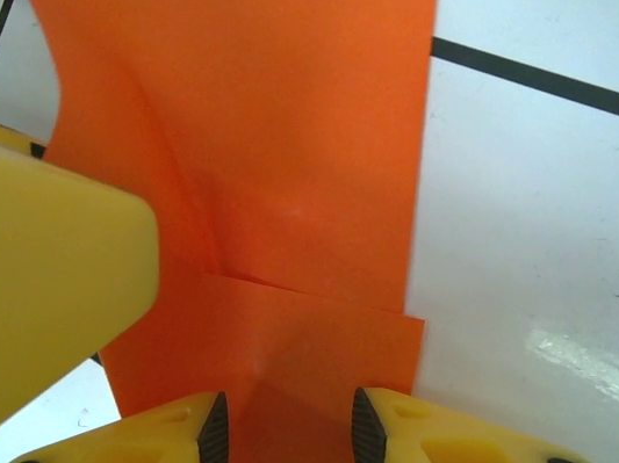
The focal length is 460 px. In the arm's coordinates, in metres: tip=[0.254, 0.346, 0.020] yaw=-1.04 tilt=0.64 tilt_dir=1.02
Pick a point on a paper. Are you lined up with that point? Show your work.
Paper: pixel (281, 171)
Spot straight below the gripper: (302, 404)
Offset right in the picture ≈ -0.003 m
Offset up in the picture ≈ 0.052 m
Picture right, in the arm's axes = (cos(yaw), sin(yaw)) = (cos(-1.04), sin(-1.04)) = (0.506, -0.862)
Picture up, in the arm's axes = (-sin(yaw), cos(yaw)) = (0.862, 0.506)
Move = offset right × picture right + offset up × picture up = -0.003 × (0.506, -0.862) + 0.052 × (0.862, 0.506) = (0.043, 0.029) m
New position = tip + move = (0.254, 0.346) + (0.043, 0.029) = (0.297, 0.375) m
Length of the move = √(0.043² + 0.029²) = 0.052 m
Lined up (within 0.02 m)? 0.052 ≥ 0.02, so no
